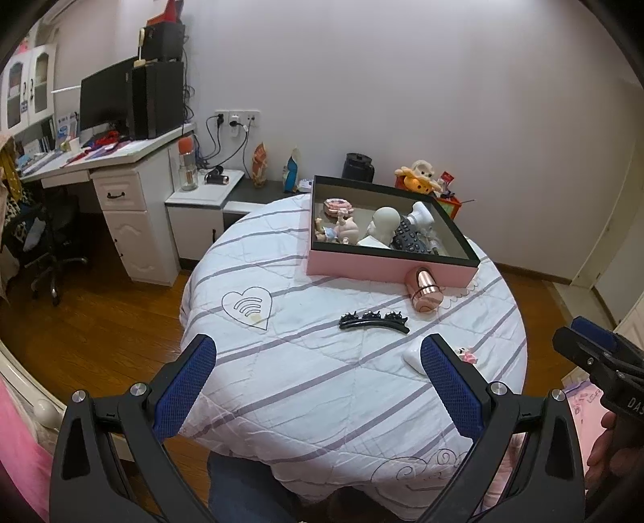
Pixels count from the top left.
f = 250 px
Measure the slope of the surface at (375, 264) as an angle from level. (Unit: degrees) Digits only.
85

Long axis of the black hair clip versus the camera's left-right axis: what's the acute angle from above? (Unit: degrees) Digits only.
0

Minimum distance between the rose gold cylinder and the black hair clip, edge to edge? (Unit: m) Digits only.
0.03

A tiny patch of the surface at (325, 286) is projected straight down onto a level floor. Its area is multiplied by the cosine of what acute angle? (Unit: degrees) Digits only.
0

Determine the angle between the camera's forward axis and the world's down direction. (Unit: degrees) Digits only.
50

